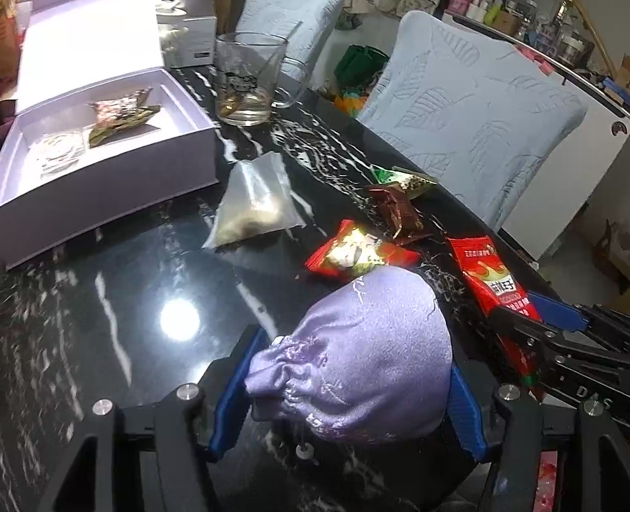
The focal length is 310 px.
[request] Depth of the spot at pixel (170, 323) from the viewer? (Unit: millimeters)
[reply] Approximately 181 mm
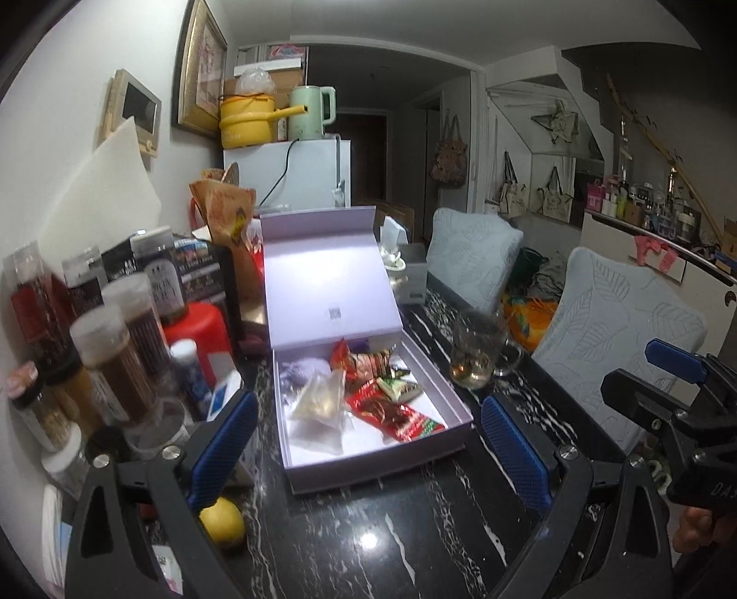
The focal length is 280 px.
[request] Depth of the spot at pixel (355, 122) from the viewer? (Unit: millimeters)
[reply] Approximately 3321 mm
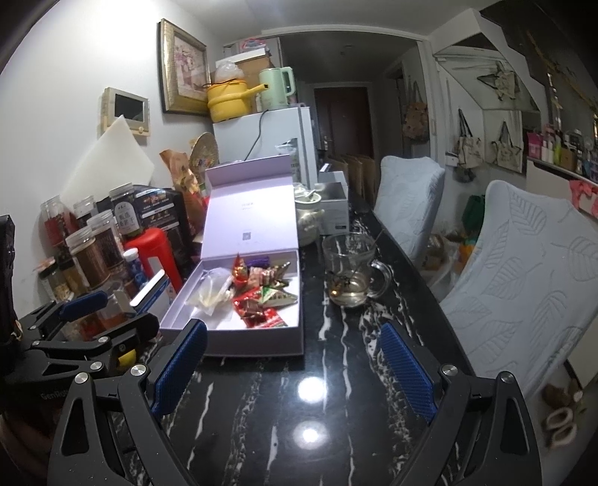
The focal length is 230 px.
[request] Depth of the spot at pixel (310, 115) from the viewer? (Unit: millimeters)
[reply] Approximately 995 mm
